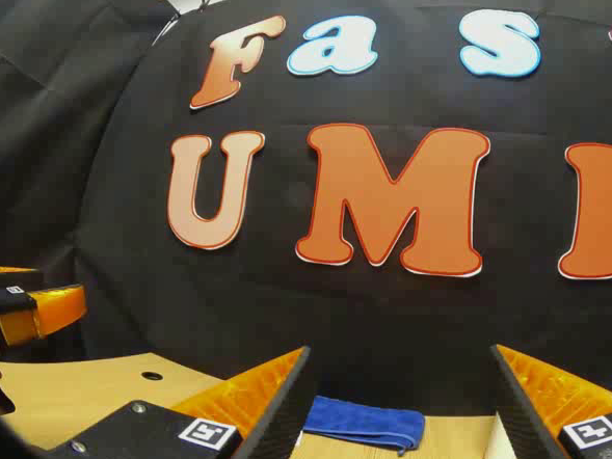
Prompt: Tell me how far into the scene pixel (436, 432) sits, measured from the camera. In millimeters, please. Digits only.
Response: 473

Prompt: Tell me how far into the scene pixel (330, 260) sits, measured from the camera. In millimeters, please. Digits only.
Response: 588

Prompt: Tell me how far into the scene pixel (597, 48) sits, measured from the camera. In millimeters, please. Digits only.
Response: 414

Prompt: Tell me how far into the scene pixel (603, 56) sits, measured from the camera. In millimeters, please. Digits only.
Response: 409

Prompt: Tell me how far into the scene pixel (409, 37) sits, measured from the camera. In millimeters, please. Digits only.
Response: 605

Prompt: Tell me how far into the scene pixel (389, 343) sits, measured from the camera. In millimeters, please. Digits only.
Response: 541

Prompt: Not the pixel distance, the real one: how far is pixel (597, 48) from pixel (603, 56)? In millimeters, please. Digits only.
Response: 30

Prompt: How much distance lies between pixel (330, 260) and pixel (436, 432), point to point? In millimeters, please. Digits only.
Response: 419

